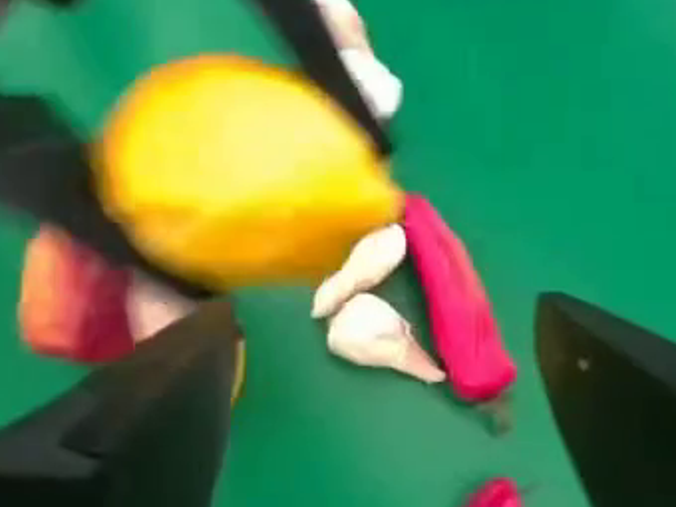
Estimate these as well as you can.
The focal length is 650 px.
Distance of the spot at pixel (500, 412) from the lens?
[a] 36 centimetres [b] 71 centimetres [c] 138 centimetres [d] 268 centimetres
Answer:
[a]
What's the camera's distance to the spot at pixel (120, 46)?
[a] 188 centimetres [b] 392 centimetres [c] 91 centimetres [d] 44 centimetres
Answer:
[d]
Measure the straight-line distance from the spot at pixel (329, 245) to the spot at pixel (513, 293).
[a] 28 centimetres [b] 6 centimetres [c] 10 centimetres [d] 16 centimetres
Answer:
[a]
I need the actual distance from the spot at pixel (92, 8) to the spot at pixel (500, 412), not the on-screen one.
[a] 12 centimetres [b] 26 centimetres [c] 17 centimetres [d] 38 centimetres
Answer:
[d]
